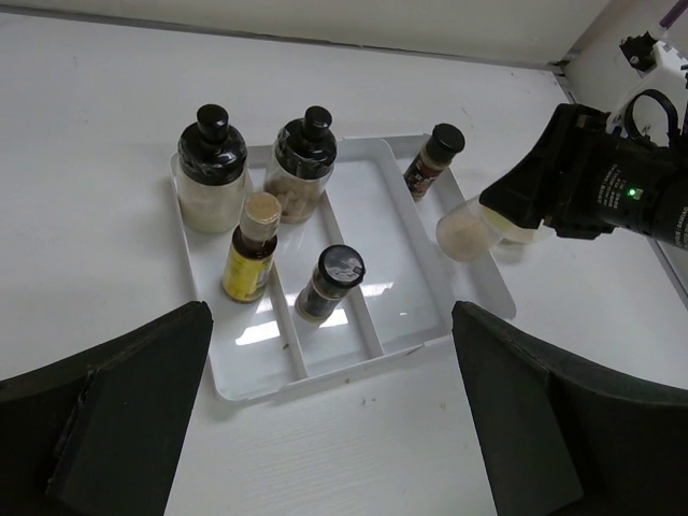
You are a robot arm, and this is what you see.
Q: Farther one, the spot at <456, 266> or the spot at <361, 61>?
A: the spot at <361, 61>
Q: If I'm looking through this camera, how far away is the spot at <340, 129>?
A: 57.0 centimeters
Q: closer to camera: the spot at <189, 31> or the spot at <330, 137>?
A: the spot at <330, 137>
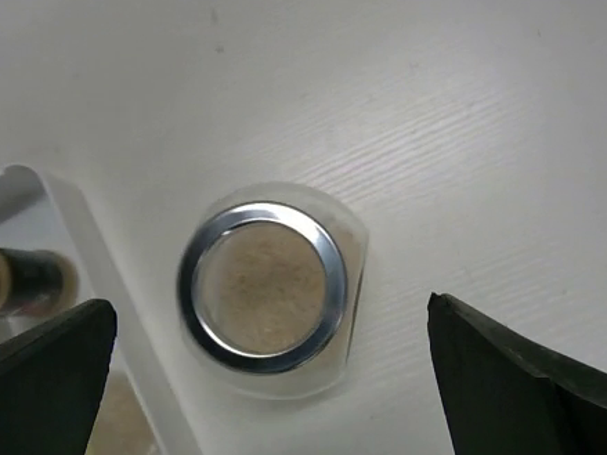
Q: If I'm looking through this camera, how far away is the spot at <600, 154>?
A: 31.1 centimeters
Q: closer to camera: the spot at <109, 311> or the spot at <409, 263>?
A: the spot at <109, 311>
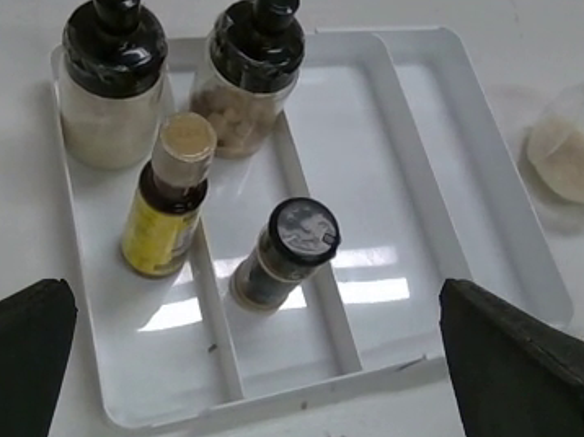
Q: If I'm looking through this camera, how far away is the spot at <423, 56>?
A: 57.0 centimeters
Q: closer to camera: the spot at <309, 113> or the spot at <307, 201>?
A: the spot at <307, 201>
